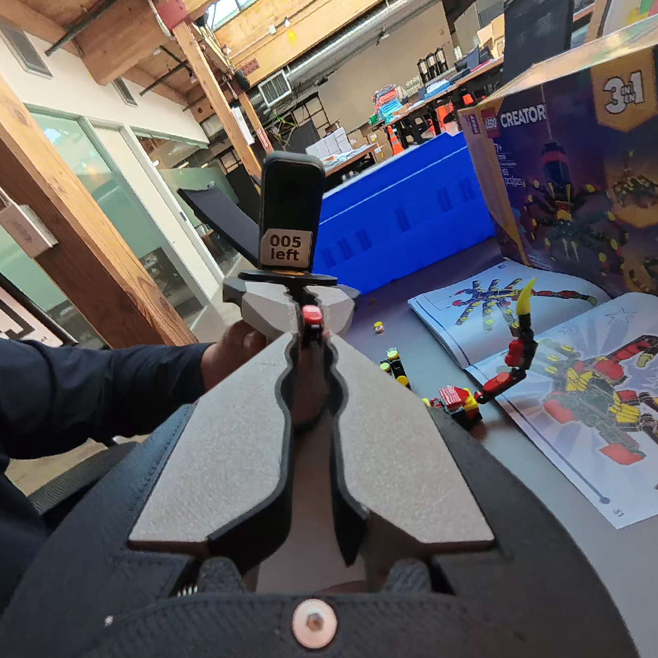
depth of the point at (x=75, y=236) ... 99 cm
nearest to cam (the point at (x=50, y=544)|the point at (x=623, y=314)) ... the point at (x=50, y=544)
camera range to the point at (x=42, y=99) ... 355 cm
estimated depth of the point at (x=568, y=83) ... 21 cm
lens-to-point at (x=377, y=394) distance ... 10 cm
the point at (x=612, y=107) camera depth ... 19 cm
